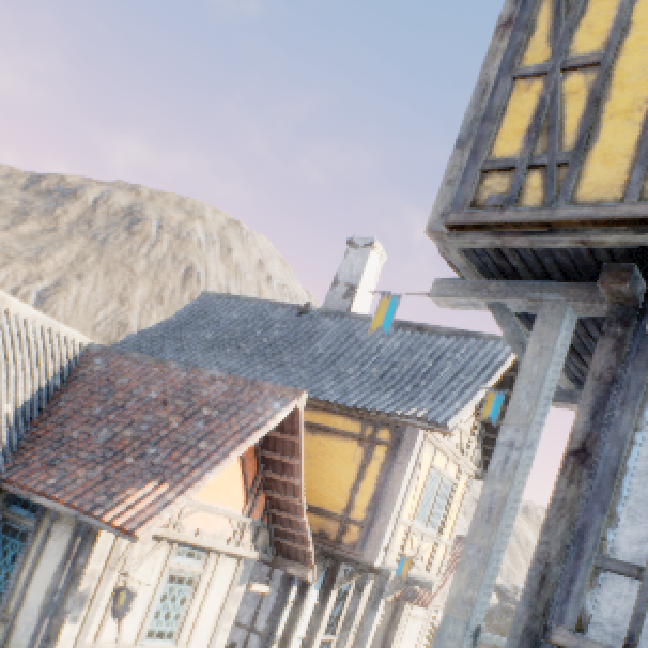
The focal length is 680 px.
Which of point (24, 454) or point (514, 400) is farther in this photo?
point (24, 454)

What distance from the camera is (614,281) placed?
535cm

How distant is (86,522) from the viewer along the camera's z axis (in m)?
9.62

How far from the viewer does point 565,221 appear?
5279 mm

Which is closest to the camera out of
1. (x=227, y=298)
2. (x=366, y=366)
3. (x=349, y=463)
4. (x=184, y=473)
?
(x=184, y=473)

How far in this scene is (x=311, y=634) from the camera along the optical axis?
45.7 feet

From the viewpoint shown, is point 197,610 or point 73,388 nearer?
point 197,610

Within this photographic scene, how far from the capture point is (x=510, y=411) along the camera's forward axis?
18.8 ft

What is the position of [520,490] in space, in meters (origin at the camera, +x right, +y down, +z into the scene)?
(1.67, 1.42, 5.53)

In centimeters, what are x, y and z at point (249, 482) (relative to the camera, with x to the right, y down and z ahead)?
(-137, 299, 1246)

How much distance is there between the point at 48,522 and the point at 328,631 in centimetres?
868

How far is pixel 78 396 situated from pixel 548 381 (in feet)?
32.1

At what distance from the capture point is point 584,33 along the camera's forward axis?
20.0 feet

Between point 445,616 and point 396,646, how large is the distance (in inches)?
819

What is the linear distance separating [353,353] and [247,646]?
24.1 feet

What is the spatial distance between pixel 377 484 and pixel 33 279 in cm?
7458

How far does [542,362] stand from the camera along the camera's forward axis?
18.9 feet

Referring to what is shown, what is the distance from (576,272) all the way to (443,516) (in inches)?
446

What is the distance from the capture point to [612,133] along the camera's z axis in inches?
215

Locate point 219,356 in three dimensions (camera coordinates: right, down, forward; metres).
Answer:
(-2.62, 0.97, 17.88)

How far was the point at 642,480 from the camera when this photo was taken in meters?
4.61

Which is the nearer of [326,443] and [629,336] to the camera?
[629,336]

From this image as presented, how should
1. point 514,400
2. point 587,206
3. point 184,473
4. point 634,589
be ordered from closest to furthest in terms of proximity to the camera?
point 634,589, point 587,206, point 514,400, point 184,473
